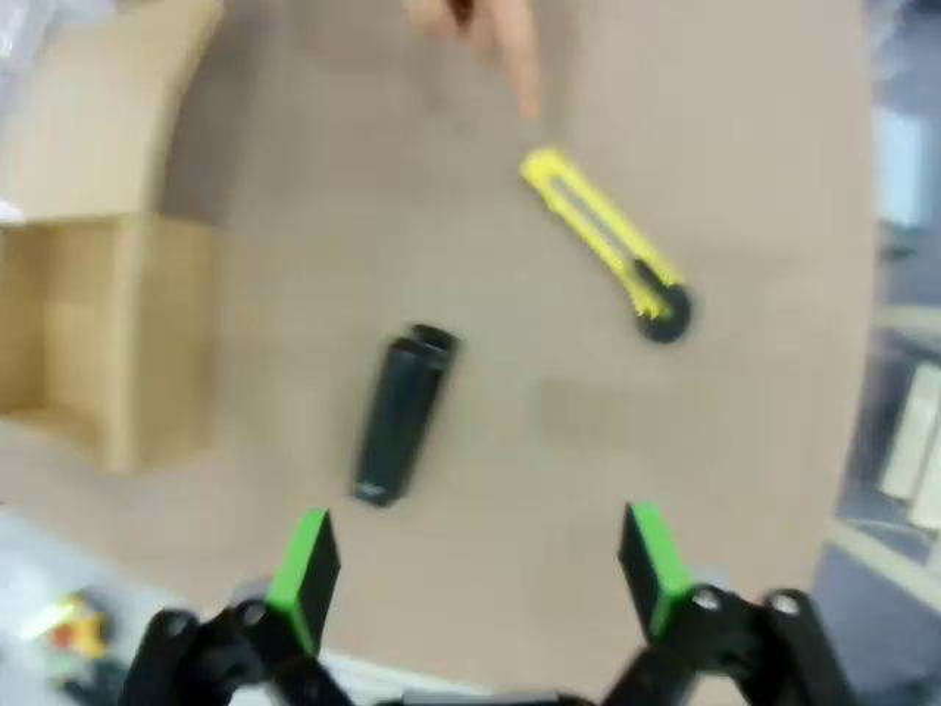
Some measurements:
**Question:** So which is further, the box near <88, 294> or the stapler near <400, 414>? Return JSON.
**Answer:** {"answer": "box"}

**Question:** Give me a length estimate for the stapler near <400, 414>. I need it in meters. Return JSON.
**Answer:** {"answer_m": 0.123}

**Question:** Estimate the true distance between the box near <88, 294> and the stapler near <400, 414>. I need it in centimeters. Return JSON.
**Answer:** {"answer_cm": 35.3}

